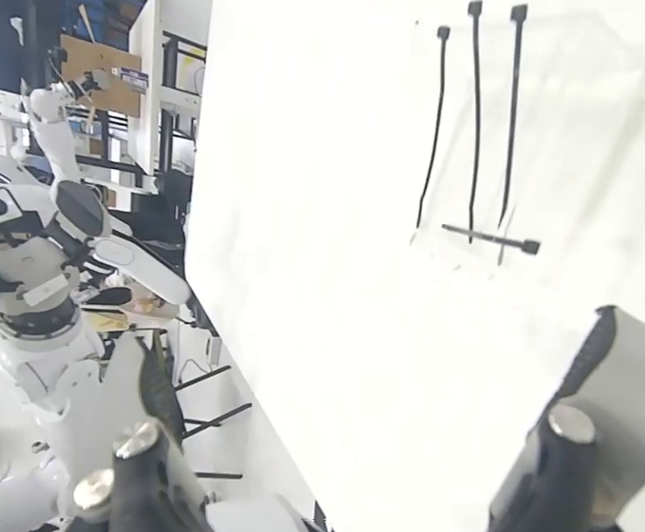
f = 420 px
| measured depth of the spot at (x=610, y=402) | 0.063m |
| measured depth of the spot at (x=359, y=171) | 0.306m |
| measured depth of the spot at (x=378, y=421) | 0.260m |
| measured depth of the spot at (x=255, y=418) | 2.490m |
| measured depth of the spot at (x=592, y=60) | 0.163m |
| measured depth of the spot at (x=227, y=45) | 0.607m |
